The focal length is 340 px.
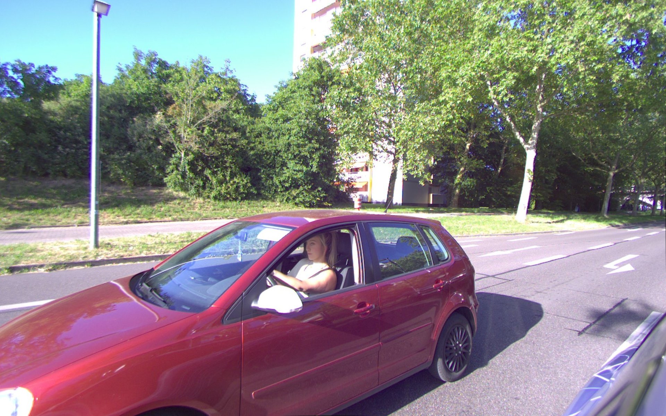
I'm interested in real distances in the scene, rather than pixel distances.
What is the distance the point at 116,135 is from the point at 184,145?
3850 millimetres

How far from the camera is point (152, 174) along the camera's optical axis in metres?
19.4

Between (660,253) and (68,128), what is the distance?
86.2 feet

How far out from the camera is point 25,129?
56.7 ft

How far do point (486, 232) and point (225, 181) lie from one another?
1457cm

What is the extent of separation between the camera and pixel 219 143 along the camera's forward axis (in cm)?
2087

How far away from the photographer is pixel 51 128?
17991mm

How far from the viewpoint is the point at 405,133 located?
21.3 m

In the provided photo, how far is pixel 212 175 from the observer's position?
20113 mm

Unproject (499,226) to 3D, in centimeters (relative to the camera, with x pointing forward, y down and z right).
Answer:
(1881, 121, 935)

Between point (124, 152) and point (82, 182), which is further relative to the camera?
point (124, 152)

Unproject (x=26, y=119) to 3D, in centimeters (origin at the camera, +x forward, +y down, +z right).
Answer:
(1719, -406, -1509)

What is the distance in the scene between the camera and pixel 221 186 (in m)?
20.2

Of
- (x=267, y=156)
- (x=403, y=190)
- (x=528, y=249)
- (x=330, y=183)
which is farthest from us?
(x=403, y=190)

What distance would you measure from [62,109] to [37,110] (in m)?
3.50

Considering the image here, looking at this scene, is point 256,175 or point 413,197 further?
point 413,197

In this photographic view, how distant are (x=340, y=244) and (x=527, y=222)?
831 inches

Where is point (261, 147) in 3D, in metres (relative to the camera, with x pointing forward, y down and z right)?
(21.94, -3.44, -4.28)

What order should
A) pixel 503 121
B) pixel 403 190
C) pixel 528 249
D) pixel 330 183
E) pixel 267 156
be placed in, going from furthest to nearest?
pixel 403 190, pixel 503 121, pixel 330 183, pixel 267 156, pixel 528 249

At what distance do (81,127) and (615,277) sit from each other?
76.2 ft

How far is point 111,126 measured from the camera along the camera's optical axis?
20127 mm

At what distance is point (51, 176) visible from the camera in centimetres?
1734

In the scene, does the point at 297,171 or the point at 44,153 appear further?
the point at 297,171
